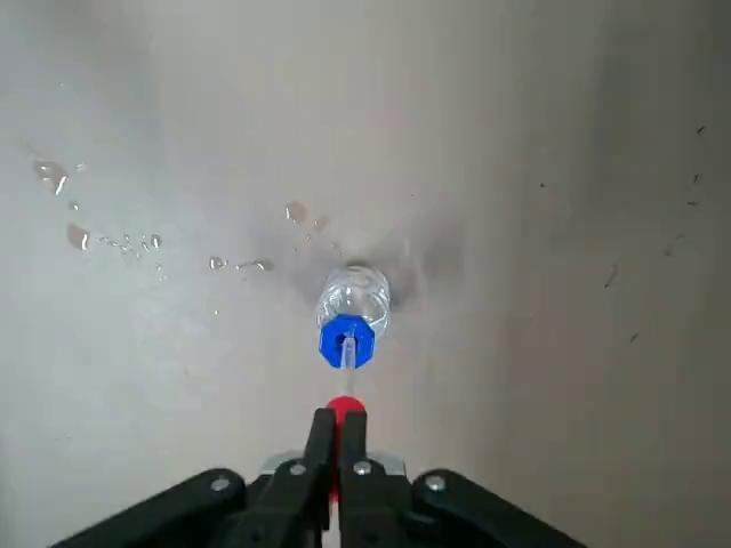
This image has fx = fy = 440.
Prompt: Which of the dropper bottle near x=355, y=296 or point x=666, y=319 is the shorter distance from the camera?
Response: That's the dropper bottle near x=355, y=296.

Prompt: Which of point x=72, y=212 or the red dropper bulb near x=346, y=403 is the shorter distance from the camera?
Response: That's the red dropper bulb near x=346, y=403.

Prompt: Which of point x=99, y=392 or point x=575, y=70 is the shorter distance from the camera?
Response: That's point x=575, y=70.

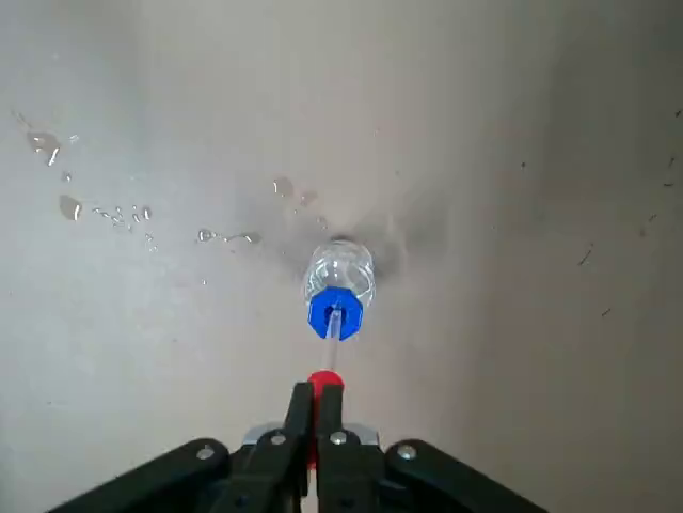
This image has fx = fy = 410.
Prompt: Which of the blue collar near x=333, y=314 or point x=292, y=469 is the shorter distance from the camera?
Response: That's point x=292, y=469.

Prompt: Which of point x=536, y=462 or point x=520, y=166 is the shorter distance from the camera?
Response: That's point x=520, y=166.

